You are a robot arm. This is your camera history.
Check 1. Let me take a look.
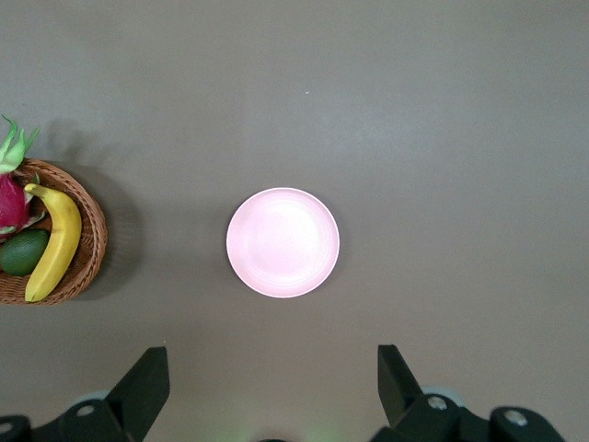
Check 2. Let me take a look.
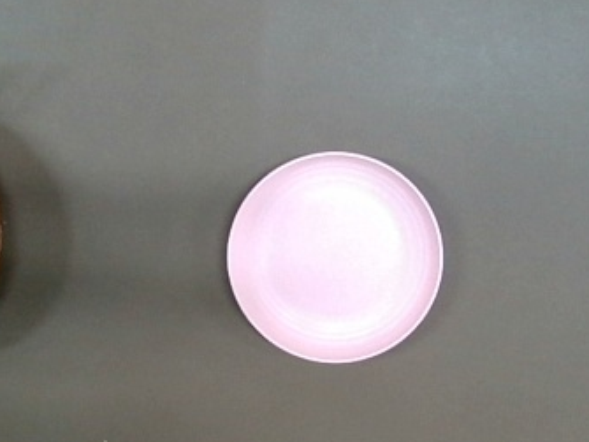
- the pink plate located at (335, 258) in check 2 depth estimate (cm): 63.8
